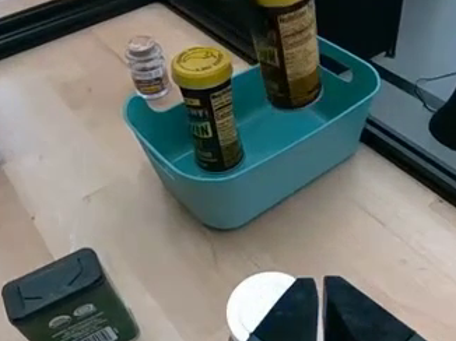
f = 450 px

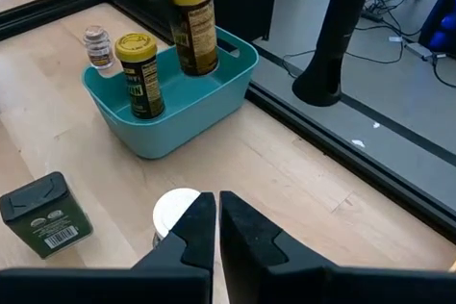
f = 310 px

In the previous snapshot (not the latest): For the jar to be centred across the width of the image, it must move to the right.
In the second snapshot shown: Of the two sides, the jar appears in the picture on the left.
